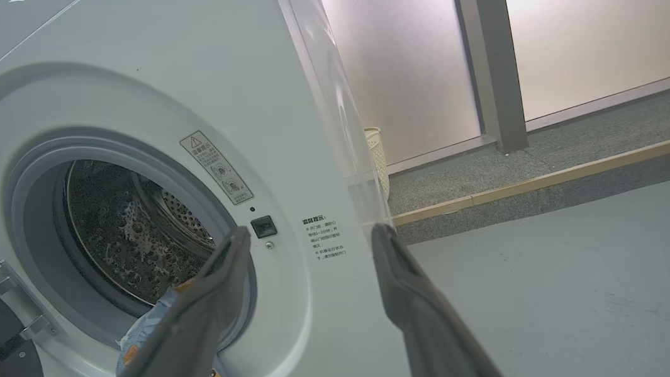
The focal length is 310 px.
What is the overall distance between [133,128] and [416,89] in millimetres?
1021

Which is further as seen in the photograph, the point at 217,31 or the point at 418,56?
the point at 418,56

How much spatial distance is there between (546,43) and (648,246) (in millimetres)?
677

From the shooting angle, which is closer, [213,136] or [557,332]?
[213,136]

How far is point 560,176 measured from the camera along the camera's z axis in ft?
2.947

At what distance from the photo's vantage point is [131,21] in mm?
233

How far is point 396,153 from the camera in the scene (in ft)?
4.062

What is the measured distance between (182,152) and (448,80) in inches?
41.07

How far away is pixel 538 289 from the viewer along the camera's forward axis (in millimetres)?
720

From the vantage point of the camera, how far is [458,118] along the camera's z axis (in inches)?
45.96

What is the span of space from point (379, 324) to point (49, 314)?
1.559ft

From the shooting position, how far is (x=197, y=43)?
0.237m

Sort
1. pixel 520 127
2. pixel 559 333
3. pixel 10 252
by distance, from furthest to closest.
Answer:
pixel 520 127 > pixel 559 333 > pixel 10 252

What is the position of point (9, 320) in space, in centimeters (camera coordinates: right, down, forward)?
(-45.2, 18.5, 37.7)

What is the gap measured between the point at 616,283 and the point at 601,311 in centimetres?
9.1

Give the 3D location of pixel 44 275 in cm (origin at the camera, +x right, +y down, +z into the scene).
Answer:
(-39.8, 12.0, 38.3)

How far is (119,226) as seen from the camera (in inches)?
24.67

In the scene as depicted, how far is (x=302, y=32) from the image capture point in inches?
10.80

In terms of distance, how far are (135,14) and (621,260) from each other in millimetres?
977

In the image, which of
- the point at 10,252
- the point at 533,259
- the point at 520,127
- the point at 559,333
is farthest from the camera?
the point at 520,127

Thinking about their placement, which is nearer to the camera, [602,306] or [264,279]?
[264,279]

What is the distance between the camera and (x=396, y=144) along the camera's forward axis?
1.223m

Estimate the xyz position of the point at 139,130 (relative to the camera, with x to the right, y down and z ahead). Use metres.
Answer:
(-0.191, -0.056, 0.286)
